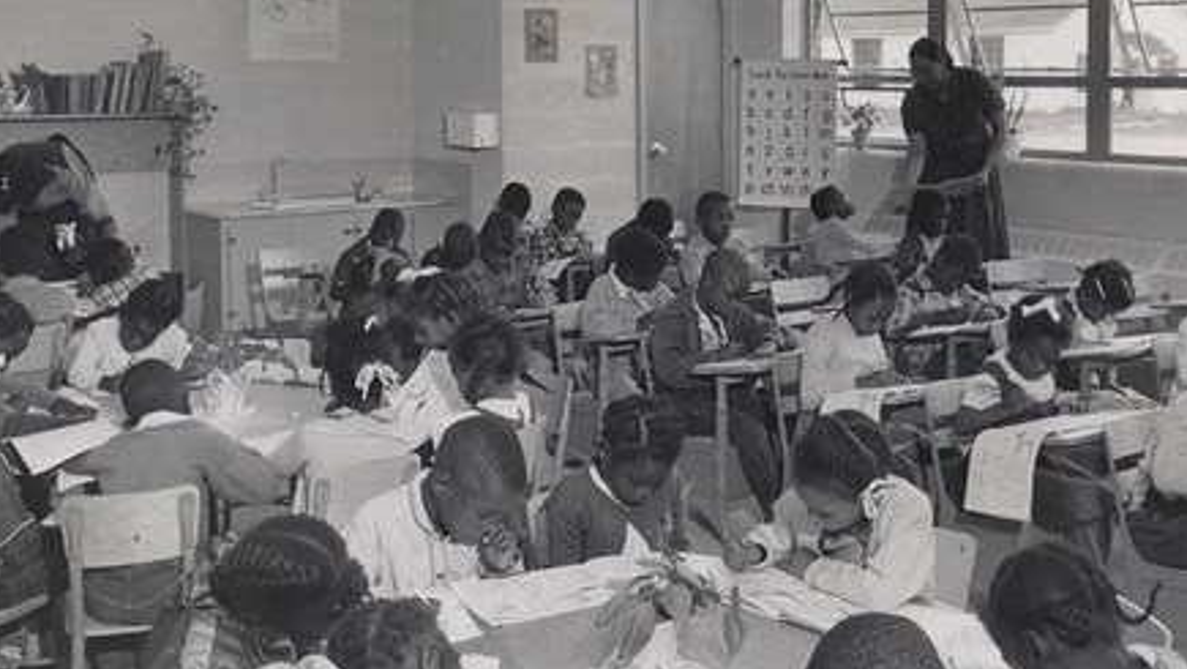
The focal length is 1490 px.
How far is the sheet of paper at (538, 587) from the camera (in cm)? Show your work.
Endpoints: (459, 602), (648, 569)
Physical size ≈ 39.1 cm
Size in the image = sqrt((648 - 459)^2 + (602 - 569)^2) = 192 px
Depth = focal length * physical size / size in the image = 1490 * 39.1 / 192 = 303.4 cm
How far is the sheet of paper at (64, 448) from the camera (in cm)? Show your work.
Endpoints: (16, 454), (119, 428)
Physical size ≈ 30.2 cm
Size in the image = sqrt((119 - 16)^2 + (454 - 428)^2) = 106 px
Depth = focal length * physical size / size in the image = 1490 * 30.2 / 106 = 424.5 cm
